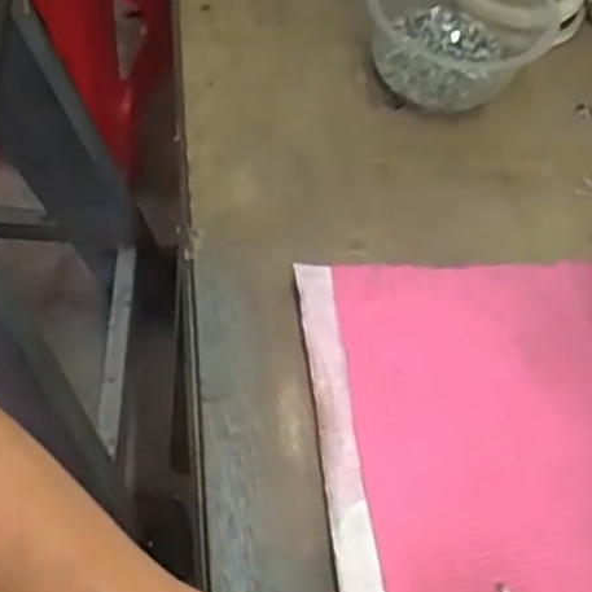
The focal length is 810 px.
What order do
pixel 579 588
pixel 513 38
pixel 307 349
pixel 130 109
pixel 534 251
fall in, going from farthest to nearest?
pixel 130 109
pixel 513 38
pixel 534 251
pixel 307 349
pixel 579 588

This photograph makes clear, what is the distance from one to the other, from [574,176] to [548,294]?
10.1 centimetres

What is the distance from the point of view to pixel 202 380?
42.3 centimetres

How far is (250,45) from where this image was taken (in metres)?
0.55

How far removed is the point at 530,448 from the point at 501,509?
3.7 cm

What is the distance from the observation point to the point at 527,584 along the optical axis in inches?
15.24

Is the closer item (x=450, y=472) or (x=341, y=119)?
(x=450, y=472)

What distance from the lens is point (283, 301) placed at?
0.45m

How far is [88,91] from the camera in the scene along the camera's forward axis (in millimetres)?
1172

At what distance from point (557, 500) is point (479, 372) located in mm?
71

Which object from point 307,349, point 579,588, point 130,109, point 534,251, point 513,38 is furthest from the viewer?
point 130,109

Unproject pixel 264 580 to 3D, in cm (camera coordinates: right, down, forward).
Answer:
(-1.5, 13.0, 37.8)

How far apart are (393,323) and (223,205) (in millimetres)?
121

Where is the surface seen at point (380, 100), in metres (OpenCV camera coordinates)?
(0.053, -0.127, 0.535)

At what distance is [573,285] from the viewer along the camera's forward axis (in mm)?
472

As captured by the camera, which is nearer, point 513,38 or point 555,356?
point 555,356

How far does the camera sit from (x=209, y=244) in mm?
466

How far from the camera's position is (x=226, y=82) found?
0.52 metres

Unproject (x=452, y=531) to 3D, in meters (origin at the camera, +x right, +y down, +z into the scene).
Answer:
(0.072, 0.110, 0.396)

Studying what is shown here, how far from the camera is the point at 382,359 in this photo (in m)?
0.43

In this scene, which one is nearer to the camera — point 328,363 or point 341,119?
point 328,363

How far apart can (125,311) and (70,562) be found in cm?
76.2

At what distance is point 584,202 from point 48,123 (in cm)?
61.9
